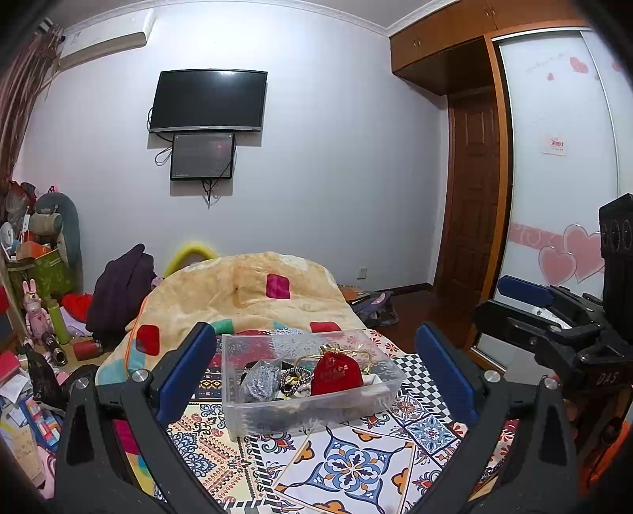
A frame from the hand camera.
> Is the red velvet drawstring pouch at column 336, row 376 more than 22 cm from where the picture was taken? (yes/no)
yes
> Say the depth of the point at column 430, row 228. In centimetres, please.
approx. 219.3 cm
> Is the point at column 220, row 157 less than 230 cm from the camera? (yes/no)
yes
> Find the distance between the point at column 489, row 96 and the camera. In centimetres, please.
approx. 136.0 cm
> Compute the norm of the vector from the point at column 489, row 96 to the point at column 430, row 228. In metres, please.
approx. 1.451 m
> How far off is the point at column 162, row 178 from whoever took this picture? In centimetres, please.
approx. 124.6 cm
